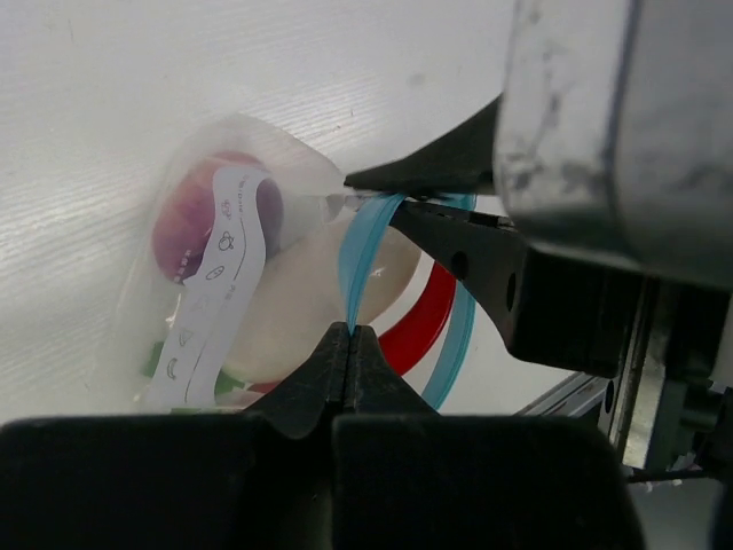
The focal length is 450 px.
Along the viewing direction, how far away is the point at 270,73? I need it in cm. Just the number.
28.5
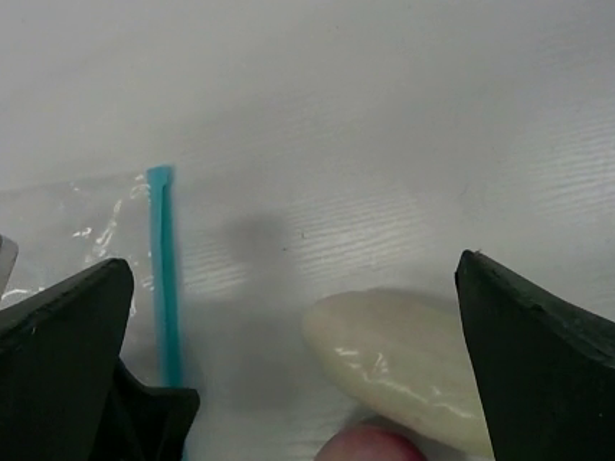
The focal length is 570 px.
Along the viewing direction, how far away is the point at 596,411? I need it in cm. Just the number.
7.8
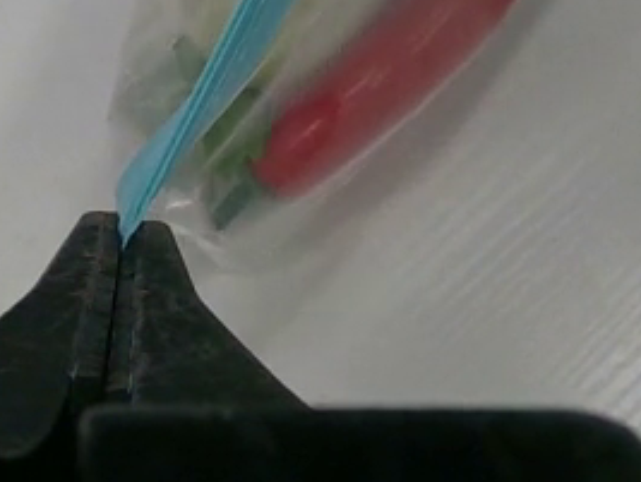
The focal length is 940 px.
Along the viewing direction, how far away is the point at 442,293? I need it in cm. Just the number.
29.8
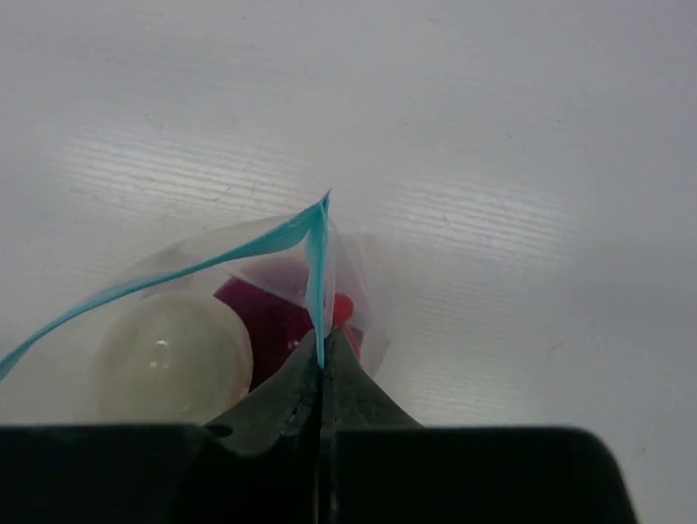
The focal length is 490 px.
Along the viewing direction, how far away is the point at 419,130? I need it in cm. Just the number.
26.7
